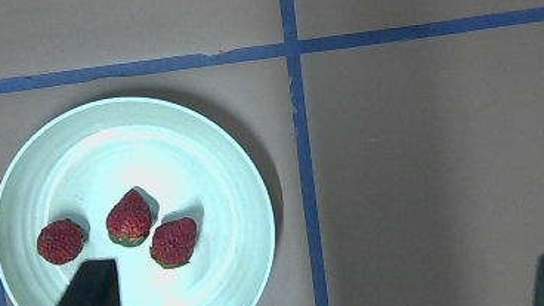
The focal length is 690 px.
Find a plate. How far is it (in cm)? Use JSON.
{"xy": [108, 147], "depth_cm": 48.8}
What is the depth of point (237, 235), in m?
0.495
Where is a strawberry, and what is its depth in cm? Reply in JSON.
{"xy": [132, 218], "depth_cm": 47.5}
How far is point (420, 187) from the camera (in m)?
0.501
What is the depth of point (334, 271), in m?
0.511
